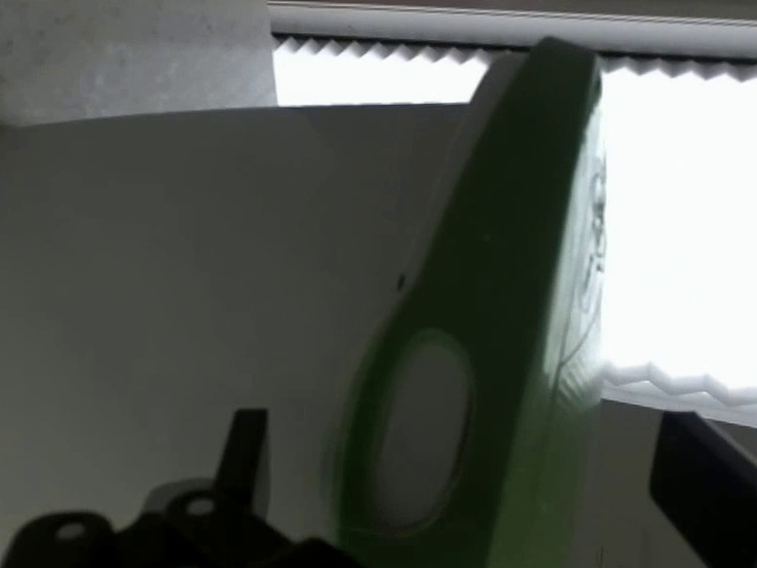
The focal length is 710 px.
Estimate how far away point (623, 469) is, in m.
0.575
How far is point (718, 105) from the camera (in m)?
1.165
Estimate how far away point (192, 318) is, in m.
0.196
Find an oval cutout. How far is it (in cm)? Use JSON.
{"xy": [430, 405], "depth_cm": 15.8}
